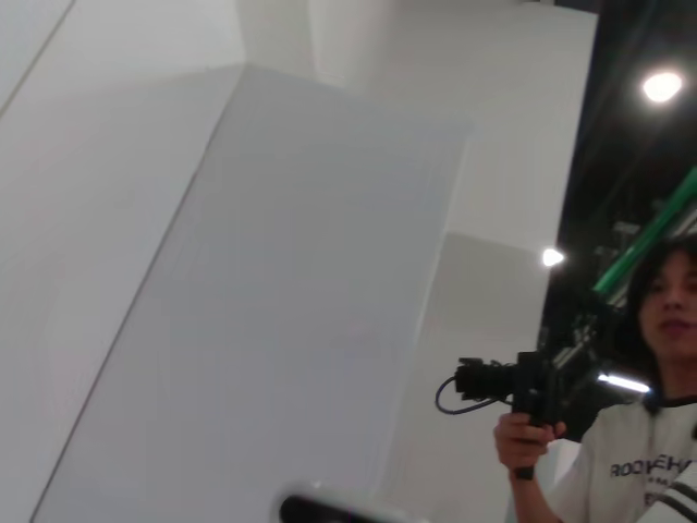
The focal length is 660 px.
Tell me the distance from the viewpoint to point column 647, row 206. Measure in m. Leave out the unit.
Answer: 4.74
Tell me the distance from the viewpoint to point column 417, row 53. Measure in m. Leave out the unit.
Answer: 2.61
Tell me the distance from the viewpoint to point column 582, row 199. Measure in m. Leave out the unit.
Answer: 4.97
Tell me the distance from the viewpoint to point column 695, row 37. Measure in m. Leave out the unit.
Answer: 3.63
